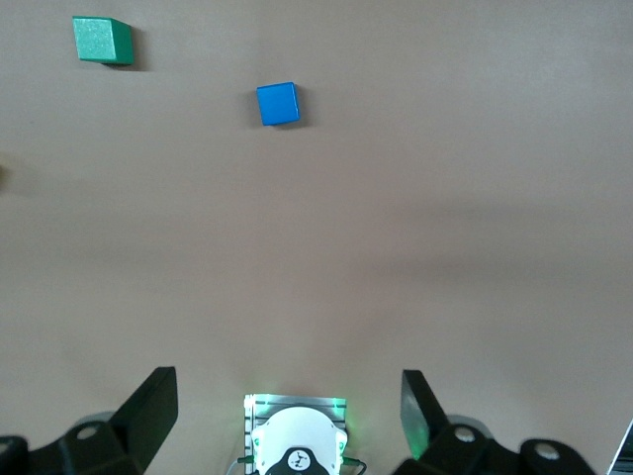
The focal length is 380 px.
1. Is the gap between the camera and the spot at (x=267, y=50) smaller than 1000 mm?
Yes.
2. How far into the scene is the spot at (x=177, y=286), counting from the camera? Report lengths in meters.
0.652 m.
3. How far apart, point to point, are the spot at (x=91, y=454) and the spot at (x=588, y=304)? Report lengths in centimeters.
78.5 cm.
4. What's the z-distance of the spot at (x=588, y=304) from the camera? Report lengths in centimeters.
66.9 cm.
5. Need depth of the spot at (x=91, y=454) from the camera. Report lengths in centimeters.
9.7 cm.
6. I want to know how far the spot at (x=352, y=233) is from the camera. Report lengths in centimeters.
62.1 cm.
